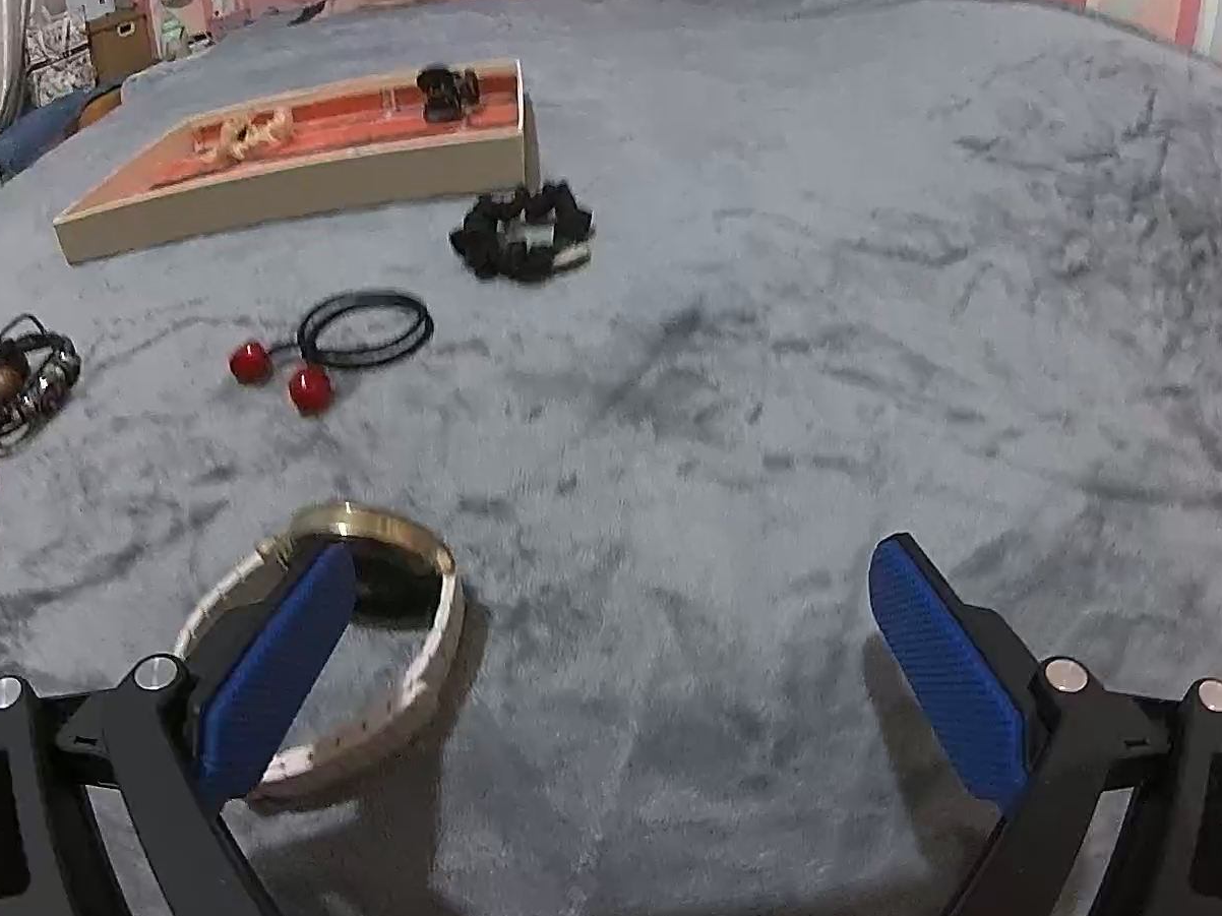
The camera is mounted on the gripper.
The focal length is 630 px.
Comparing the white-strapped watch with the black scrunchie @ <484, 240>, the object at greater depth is the black scrunchie.
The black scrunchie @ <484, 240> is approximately 6.5 cm in width.
